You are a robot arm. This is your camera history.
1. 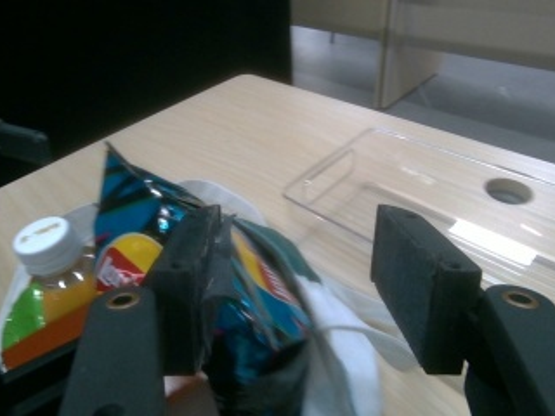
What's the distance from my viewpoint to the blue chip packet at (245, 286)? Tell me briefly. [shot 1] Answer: Maybe 155 millimetres.
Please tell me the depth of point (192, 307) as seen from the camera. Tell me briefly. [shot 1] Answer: Roughly 70 millimetres.
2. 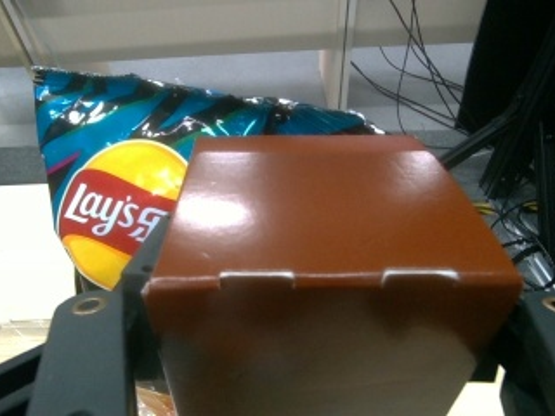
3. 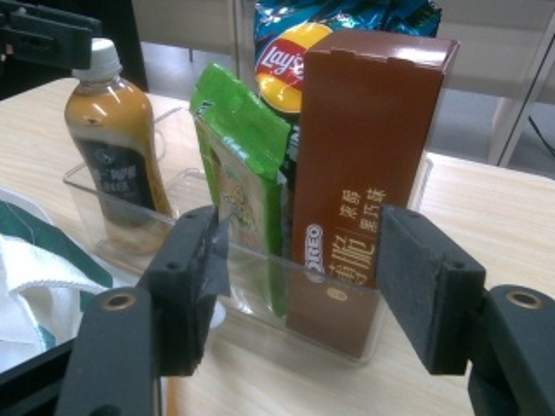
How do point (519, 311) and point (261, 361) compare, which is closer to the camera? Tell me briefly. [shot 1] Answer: Point (519, 311), it seems.
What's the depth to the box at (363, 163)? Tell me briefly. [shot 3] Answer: 166 millimetres, roughly.
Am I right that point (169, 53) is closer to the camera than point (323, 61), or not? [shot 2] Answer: yes
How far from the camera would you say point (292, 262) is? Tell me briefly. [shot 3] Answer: Point (292, 262) sits about 217 millimetres away.
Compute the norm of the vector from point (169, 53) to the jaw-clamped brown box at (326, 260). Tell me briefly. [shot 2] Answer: About 1493 millimetres apart.
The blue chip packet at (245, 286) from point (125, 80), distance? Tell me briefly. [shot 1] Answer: 1427 millimetres or so.
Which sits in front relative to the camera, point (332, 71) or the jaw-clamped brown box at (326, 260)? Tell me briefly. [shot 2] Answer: the jaw-clamped brown box at (326, 260)
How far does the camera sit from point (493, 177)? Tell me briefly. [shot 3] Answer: Close to 429 millimetres.
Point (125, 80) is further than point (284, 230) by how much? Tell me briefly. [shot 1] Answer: Point (125, 80) is 950 millimetres farther back.
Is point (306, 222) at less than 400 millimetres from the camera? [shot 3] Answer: yes
